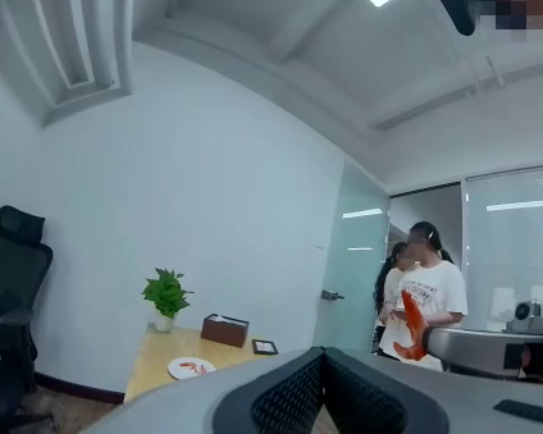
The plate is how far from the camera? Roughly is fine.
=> 0.5 metres
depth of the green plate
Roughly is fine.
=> no green plate in view
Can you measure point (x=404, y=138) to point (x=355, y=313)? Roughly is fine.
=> 2.5 metres
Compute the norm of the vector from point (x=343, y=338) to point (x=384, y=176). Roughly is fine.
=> 2.2 metres
